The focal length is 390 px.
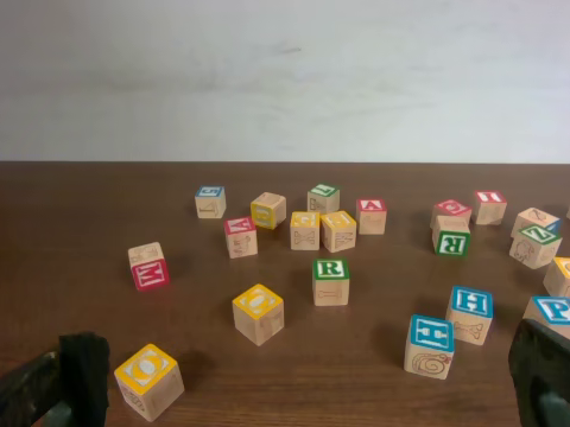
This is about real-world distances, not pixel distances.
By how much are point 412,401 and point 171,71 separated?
0.525 m

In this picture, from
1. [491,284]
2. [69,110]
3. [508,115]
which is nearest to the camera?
[491,284]

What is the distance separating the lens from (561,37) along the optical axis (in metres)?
0.505

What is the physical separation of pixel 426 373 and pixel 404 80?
0.419 m

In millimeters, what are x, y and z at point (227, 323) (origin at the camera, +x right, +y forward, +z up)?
(-49, 330, -94)

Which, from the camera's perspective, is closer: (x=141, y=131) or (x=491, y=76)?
(x=491, y=76)

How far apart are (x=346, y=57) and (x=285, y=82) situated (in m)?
0.093

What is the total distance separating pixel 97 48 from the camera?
1.858 feet

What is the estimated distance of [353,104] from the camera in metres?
0.574

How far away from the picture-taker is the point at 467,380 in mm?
273

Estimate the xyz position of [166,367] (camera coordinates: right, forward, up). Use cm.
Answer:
(-7.8, 25.7, -10.2)

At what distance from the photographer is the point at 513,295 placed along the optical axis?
34.6 cm

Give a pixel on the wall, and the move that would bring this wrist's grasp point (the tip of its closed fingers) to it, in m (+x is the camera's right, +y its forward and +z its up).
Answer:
(297, 71), offset (0.016, 0.461, 0.239)

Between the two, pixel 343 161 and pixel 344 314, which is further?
pixel 343 161

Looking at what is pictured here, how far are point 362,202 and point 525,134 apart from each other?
12.85 inches

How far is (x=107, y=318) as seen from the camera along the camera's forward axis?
0.340 metres

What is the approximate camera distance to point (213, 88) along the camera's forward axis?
57.9 centimetres

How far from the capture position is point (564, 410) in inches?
2.91
